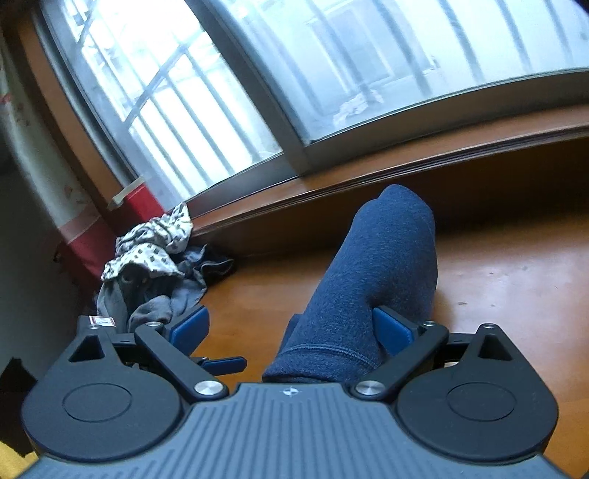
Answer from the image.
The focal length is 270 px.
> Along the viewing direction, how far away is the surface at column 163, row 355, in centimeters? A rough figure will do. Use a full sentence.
Along the camera's viewing axis, the surface at column 163, row 355 is 7 cm out.
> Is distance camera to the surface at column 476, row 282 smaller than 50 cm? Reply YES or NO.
YES
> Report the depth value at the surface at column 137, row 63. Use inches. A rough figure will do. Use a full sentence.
The surface at column 137, row 63 has a depth from the camera of 23 in.
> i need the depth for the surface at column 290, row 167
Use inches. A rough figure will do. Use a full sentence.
The estimated depth of the surface at column 290, row 167 from the camera is 19 in.
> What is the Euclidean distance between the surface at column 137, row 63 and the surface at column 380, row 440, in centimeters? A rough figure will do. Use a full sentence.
The 3D distance between the surface at column 137, row 63 and the surface at column 380, row 440 comes to 92 cm.
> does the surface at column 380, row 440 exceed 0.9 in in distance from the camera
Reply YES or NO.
YES
